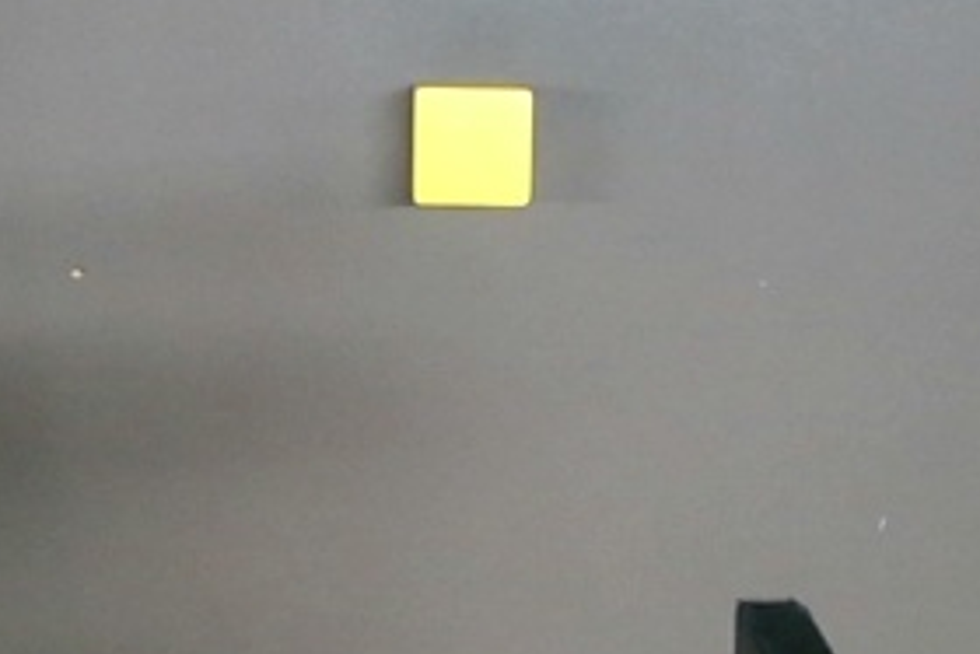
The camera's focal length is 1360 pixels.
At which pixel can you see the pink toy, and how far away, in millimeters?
I can't spot any pink toy.
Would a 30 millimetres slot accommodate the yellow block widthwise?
No
